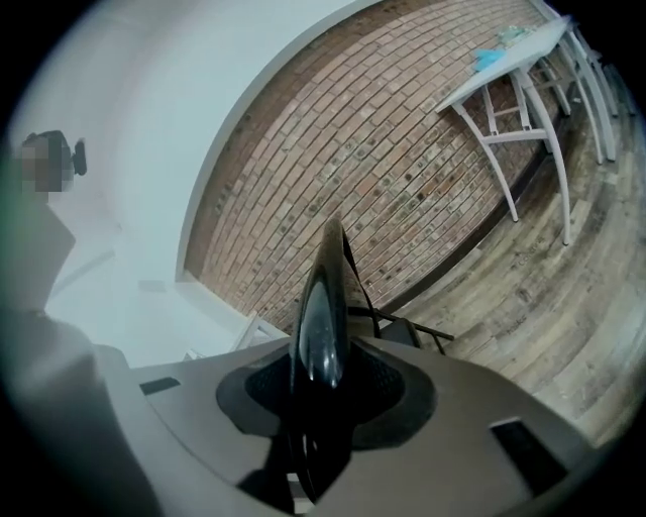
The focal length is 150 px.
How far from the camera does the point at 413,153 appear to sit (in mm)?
555

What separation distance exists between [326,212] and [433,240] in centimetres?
59.2

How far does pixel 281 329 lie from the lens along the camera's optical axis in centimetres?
116.8

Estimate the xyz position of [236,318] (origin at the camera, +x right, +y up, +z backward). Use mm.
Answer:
(-731, -471, -1095)

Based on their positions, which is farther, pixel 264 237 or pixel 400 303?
pixel 400 303

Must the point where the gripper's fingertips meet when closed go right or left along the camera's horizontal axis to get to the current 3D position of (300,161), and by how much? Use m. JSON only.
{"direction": "left", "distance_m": 0.114}

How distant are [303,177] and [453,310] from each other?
984 mm

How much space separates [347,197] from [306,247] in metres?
0.338

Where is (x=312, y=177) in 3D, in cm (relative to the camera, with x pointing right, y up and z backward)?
(-6.5, 38.9, -65.6)

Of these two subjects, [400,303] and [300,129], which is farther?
[400,303]

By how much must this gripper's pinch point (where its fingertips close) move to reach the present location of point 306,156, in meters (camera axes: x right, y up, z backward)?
(-0.085, 0.533, -0.508)

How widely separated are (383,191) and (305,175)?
0.370 meters

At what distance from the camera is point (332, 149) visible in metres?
0.593

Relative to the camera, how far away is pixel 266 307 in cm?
106.3

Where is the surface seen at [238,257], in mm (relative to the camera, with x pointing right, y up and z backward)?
(-561, 18, -896)

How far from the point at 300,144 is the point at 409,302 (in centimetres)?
107.4

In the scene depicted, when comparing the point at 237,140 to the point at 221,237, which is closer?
the point at 237,140

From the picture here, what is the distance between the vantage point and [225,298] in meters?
1.084

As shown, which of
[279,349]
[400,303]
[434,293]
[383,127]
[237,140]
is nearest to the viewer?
[279,349]

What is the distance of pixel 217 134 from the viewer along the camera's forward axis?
1.552 feet

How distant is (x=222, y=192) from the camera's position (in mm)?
717

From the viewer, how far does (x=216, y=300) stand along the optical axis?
106.6cm

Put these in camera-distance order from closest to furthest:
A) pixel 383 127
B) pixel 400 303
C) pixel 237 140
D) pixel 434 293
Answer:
pixel 383 127, pixel 237 140, pixel 434 293, pixel 400 303

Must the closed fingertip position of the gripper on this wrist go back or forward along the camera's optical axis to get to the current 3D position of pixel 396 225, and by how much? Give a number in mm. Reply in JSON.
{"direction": "forward", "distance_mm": 608}

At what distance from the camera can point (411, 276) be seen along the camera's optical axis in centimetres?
83.2

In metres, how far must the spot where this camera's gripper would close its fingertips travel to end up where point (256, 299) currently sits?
1.081

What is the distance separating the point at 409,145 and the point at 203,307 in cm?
164.2
